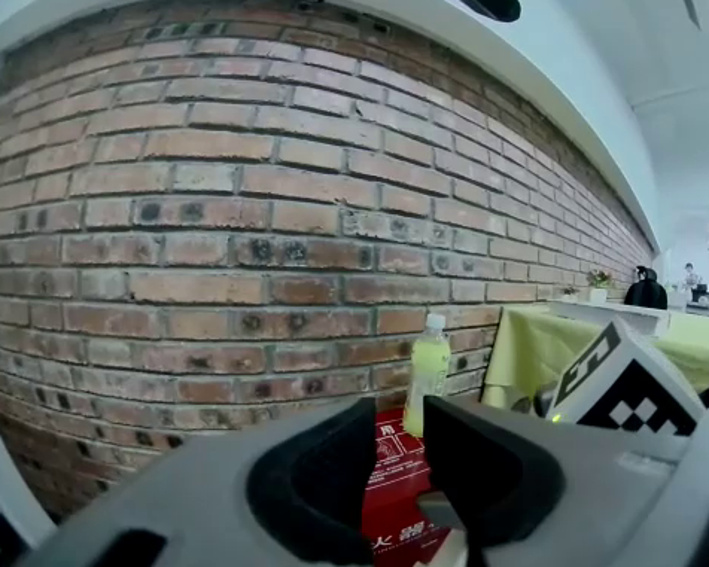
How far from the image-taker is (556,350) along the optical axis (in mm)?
349

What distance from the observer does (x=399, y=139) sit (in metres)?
0.410

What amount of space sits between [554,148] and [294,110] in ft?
2.935

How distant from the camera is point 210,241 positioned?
1.101 feet

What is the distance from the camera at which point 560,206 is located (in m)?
0.586

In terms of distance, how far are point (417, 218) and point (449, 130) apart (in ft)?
0.804

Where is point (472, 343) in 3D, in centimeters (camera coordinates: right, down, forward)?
(28.5, 14.6, 48.9)

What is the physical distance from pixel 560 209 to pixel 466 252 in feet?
1.720

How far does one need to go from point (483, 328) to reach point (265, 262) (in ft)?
1.646

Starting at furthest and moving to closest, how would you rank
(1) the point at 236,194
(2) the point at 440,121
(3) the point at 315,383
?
(2) the point at 440,121 → (3) the point at 315,383 → (1) the point at 236,194

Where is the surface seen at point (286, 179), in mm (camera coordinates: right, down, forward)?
(-116, -174, 361)

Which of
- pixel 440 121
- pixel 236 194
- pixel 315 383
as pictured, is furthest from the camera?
pixel 440 121

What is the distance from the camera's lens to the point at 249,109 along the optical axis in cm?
33.2

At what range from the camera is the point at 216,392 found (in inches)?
13.59

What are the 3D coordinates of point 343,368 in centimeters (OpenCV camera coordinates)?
(-2.3, 15.7, 40.4)

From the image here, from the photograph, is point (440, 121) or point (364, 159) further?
point (440, 121)

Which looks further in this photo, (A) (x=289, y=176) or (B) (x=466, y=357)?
(B) (x=466, y=357)

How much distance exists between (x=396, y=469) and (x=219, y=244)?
43.8 centimetres

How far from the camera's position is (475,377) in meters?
0.499

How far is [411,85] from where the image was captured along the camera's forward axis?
1.340ft

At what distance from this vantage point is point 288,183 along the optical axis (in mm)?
362

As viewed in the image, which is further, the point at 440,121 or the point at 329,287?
the point at 440,121

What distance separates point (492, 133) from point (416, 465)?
774mm
